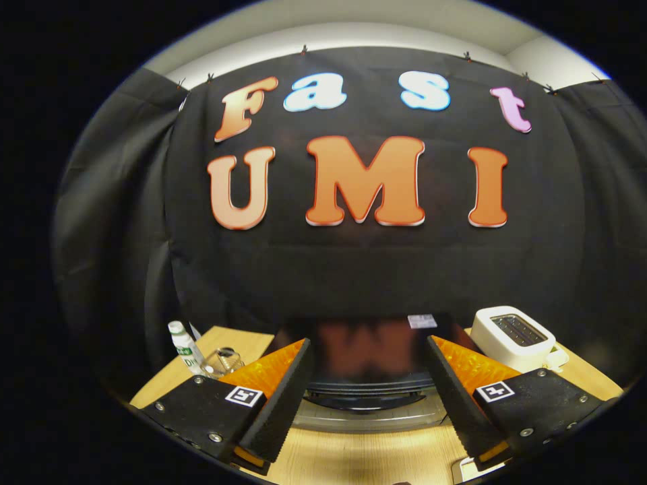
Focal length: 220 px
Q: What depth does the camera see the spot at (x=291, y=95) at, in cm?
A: 61.6 centimetres
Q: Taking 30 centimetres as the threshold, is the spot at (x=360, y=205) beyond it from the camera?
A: yes
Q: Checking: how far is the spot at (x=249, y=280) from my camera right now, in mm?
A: 724 millimetres
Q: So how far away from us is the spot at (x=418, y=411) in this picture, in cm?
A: 24.1 centimetres
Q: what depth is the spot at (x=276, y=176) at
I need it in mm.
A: 651 millimetres
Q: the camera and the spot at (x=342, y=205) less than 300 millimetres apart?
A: no
